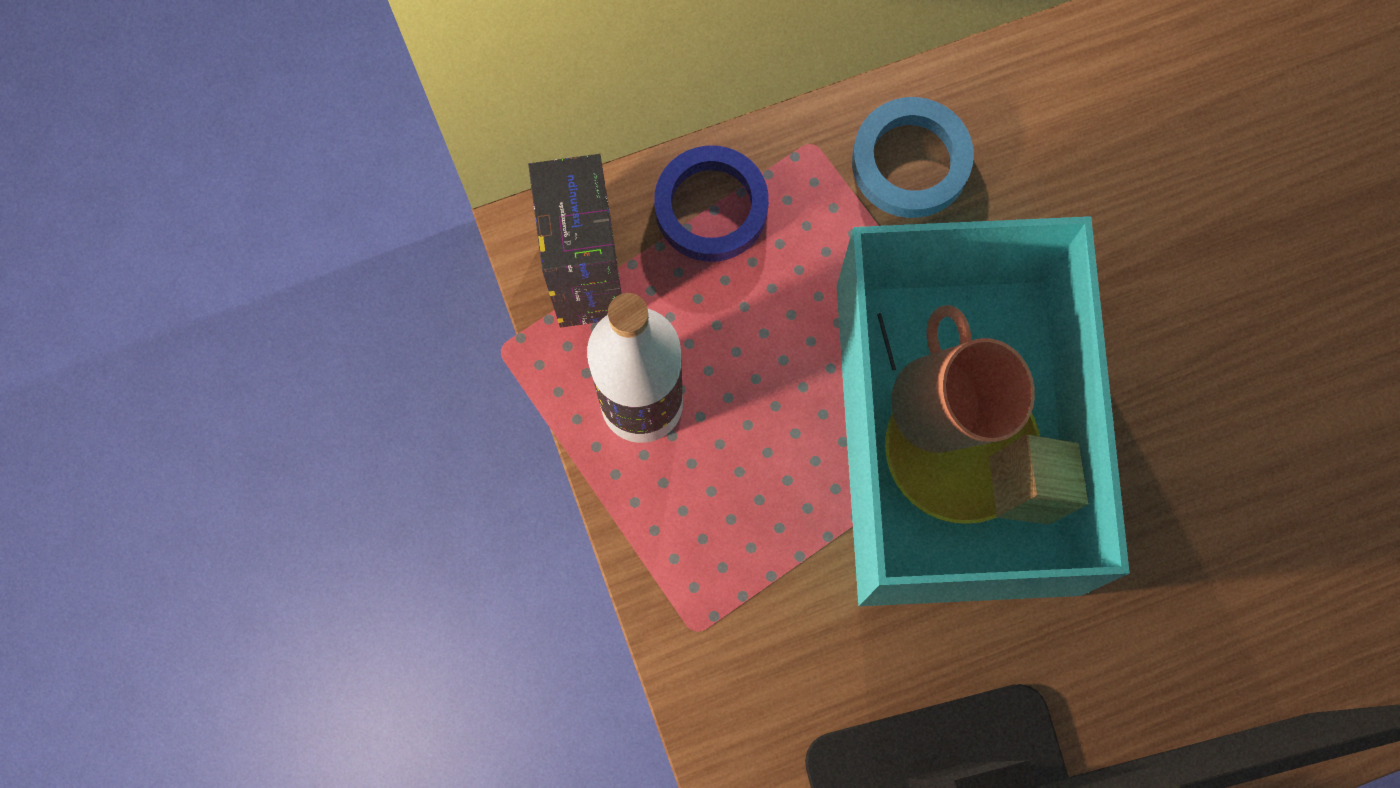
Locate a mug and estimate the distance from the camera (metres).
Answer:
(973,390), 1.447 metres

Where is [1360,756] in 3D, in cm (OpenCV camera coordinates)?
(58.1, 31.9, 142.1)

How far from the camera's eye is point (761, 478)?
147.7 centimetres

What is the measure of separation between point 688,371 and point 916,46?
102.8 cm

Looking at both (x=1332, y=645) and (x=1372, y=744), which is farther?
(x=1332, y=645)

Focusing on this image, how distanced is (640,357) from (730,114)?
44.87 inches

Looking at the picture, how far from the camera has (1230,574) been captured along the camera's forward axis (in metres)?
1.458

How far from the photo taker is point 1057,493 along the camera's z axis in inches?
53.27

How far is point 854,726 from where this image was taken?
1.419m

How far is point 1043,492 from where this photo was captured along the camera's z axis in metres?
1.346

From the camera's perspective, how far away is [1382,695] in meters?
1.433

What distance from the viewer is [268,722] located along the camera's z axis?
2.253 meters

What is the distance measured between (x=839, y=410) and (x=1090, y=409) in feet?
0.781

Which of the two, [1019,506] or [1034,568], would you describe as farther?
[1034,568]

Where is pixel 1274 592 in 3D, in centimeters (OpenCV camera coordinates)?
(51.7, 17.9, 145.4)

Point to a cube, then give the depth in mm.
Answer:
[1038,479], 1350 mm

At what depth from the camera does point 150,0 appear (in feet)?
8.208

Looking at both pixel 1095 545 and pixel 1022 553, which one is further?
pixel 1022 553

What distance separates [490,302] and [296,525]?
427 mm
